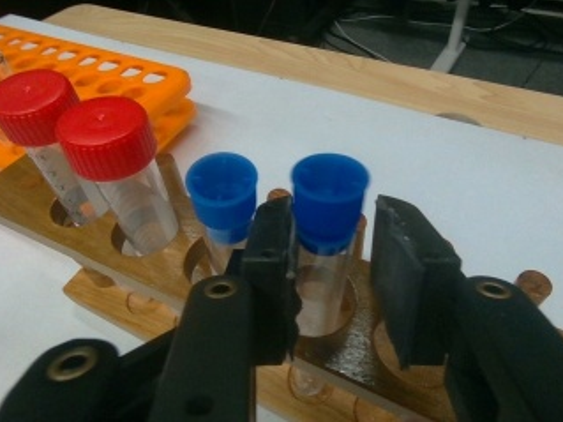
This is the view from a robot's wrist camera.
depth of the spot at pixel column 13, row 371
No need to be exact. Roughly 7 inches.
Camera distance of the wooden rack at column 29, row 214? No need to be exact. Around 5 inches.
what depth is the blue-capped tube at column 323, row 237 at
No need to be exact. I'd say 3 inches.
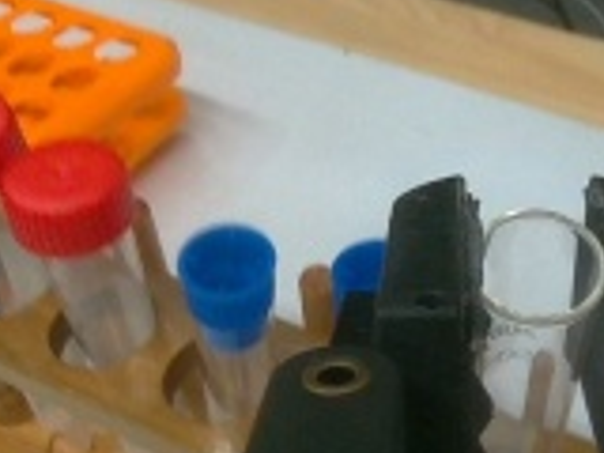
depth of the spot at pixel column 179, row 413
No need to be exact. Roughly 7 inches.
Camera distance of the spot at pixel column 194, row 386? No need to be exact. Around 7 inches.
what depth is the spot at pixel column 232, row 330 at
No need to be exact. I'd say 6 inches.
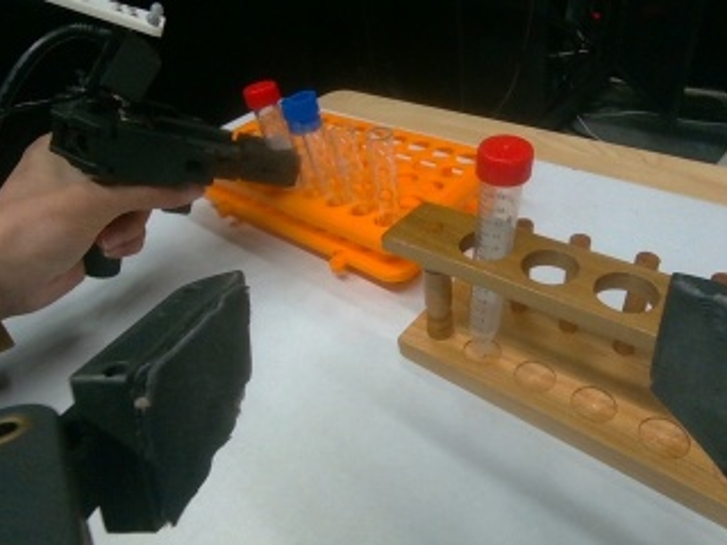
depth of the wooden rack at column 557, row 384
No need to be exact. Roughly 9 inches.
Camera distance of the spot at pixel column 344, row 66? No need to be exact. Around 64 inches.
what depth is the spot at pixel column 39, row 391 at
No need to be exact. I'd say 12 inches.
